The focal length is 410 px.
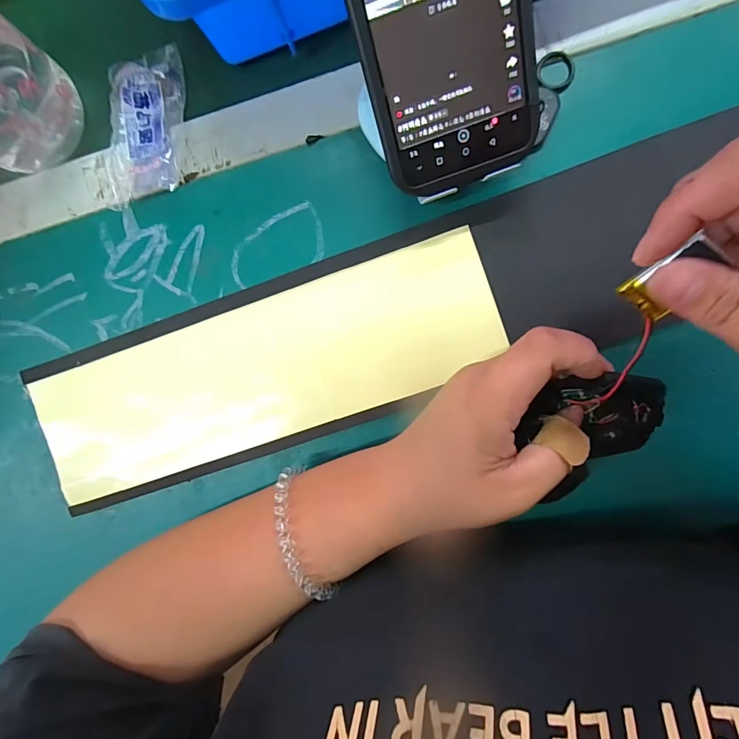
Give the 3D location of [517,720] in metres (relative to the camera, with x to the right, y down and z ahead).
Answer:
(0.057, 0.135, 0.158)

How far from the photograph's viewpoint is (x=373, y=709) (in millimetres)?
160

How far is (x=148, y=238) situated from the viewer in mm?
283

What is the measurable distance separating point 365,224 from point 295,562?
0.671 feet

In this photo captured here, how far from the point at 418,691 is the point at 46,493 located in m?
0.288

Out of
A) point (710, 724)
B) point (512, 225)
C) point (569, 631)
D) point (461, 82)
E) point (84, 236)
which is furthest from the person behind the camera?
point (84, 236)

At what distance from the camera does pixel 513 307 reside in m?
0.256

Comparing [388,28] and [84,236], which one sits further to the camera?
[84,236]

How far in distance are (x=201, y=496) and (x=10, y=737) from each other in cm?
13.4

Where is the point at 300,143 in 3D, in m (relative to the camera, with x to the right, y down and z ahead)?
(-0.045, -0.148, 0.271)

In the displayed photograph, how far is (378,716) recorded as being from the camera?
0.158 m

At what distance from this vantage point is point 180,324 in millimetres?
278

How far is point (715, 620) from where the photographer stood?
0.164m

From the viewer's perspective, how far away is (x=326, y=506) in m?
0.218

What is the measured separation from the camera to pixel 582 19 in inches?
9.95

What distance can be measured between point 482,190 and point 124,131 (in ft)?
0.793

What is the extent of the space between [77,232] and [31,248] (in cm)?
3.9

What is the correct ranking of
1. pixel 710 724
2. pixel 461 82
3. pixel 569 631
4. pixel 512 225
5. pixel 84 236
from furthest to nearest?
pixel 84 236 → pixel 512 225 → pixel 461 82 → pixel 569 631 → pixel 710 724

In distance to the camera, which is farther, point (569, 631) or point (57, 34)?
point (57, 34)

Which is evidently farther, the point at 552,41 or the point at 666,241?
the point at 552,41

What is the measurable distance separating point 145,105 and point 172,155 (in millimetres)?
46

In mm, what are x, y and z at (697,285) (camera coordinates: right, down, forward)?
(107, -27, 134)

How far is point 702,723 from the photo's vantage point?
139 millimetres
